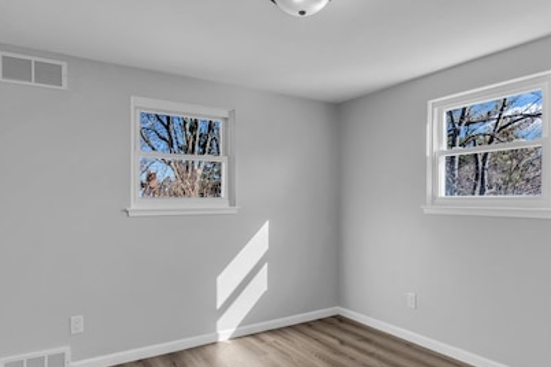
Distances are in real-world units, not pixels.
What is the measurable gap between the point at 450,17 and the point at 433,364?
2533 mm

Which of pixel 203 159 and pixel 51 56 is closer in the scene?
pixel 51 56

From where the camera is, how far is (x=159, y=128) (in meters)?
3.45

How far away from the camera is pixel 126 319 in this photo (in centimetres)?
312

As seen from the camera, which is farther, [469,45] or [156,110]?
[156,110]

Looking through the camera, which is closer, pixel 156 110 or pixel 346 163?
pixel 156 110

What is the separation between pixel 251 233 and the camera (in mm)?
3801

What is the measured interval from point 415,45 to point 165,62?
6.28 feet

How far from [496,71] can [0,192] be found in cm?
368

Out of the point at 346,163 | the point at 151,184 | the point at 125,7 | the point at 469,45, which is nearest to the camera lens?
the point at 125,7

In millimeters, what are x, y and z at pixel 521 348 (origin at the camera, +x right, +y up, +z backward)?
(1758, -1182, -2692)

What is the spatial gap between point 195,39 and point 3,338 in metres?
2.47

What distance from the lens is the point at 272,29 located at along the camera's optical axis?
2580 millimetres

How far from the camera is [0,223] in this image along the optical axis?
2704mm

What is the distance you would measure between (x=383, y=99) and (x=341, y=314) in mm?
2372

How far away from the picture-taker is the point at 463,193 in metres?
3.26

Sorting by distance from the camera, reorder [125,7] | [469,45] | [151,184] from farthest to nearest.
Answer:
[151,184] > [469,45] > [125,7]

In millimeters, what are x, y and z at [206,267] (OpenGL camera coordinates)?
(-631, -775, -3514)

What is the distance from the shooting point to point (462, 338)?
3.08 metres

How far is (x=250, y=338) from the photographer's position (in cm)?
362

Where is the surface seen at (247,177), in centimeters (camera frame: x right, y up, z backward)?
(-27, 5, -380)

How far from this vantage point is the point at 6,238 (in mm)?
2718

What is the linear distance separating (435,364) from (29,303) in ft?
10.2
